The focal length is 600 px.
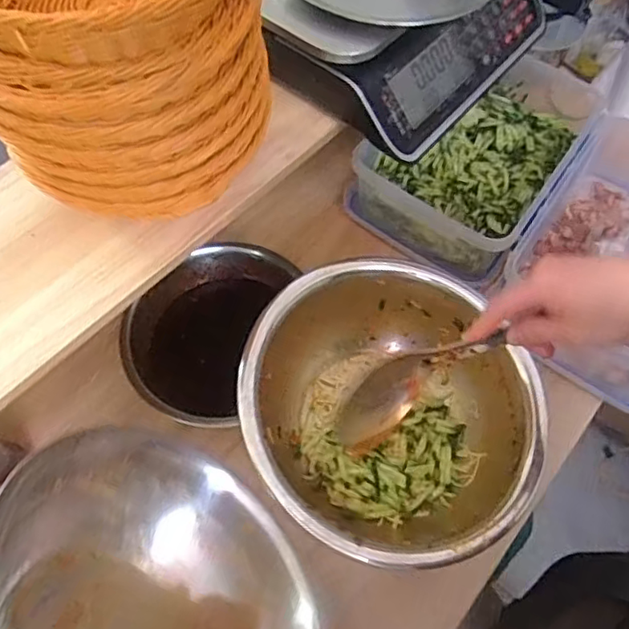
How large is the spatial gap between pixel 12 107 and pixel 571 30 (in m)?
0.882

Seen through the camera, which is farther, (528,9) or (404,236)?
(404,236)

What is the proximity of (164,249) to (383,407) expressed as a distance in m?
0.239

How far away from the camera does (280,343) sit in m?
0.645

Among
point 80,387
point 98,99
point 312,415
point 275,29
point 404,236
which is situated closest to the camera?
point 98,99

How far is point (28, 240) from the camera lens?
0.534m

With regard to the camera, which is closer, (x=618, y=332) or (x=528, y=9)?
(x=618, y=332)

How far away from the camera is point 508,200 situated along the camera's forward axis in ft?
2.638

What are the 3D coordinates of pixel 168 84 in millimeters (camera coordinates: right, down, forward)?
(-94, -147, 374)

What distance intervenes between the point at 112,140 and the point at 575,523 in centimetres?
131.5

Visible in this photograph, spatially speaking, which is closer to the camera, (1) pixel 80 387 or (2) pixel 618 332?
(2) pixel 618 332

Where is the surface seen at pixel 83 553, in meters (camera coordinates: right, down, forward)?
(-0.162, 0.166, 0.438)

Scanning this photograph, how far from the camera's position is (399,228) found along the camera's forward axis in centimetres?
81.2

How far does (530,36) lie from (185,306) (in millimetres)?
529

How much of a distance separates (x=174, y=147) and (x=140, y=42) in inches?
3.24

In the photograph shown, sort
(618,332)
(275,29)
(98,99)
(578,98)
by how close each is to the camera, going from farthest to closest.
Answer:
(578,98)
(275,29)
(618,332)
(98,99)

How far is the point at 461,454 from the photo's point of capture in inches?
25.12

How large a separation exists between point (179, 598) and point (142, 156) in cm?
32.5

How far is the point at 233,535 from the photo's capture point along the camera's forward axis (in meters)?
0.476

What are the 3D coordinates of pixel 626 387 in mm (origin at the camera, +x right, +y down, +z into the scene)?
(376, 87, 718)

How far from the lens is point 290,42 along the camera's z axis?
0.555 meters

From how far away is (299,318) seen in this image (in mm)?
656

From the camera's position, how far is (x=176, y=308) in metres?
0.760
